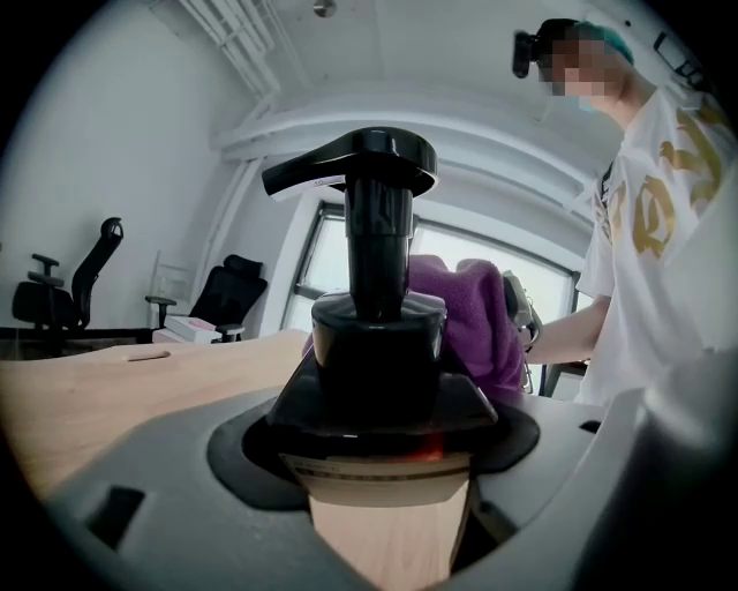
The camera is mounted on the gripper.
(1) From the camera, how far is the black office chair at (227, 304)? (Unit: centimeters) Format: JSON
Solution: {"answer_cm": 106}
(2) From the camera, how far is the spot at (514, 167)? (Unit: centimeters) Format: JSON
Solution: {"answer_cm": 74}
(3) From the camera, how far is the spot at (265, 219)? (Unit: centimeters) Format: JSON
Solution: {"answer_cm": 134}
(4) From the camera, how far is the spot at (306, 281)? (Unit: centimeters) Format: JSON
Solution: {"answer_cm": 159}
(5) From the camera, how far is the spot at (281, 260)? (Unit: centimeters) Format: JSON
Solution: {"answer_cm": 133}
(6) From the camera, how far is the spot at (235, 372)? (Unit: centimeters) Format: JSON
Solution: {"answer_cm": 34}
(7) What's the camera depth reading for the spot at (239, 296)? (Unit: centimeters) Format: JSON
Solution: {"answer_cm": 112}
(8) From the camera, how far is the spot at (340, 229)? (Unit: centimeters) Format: JSON
Solution: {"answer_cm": 157}
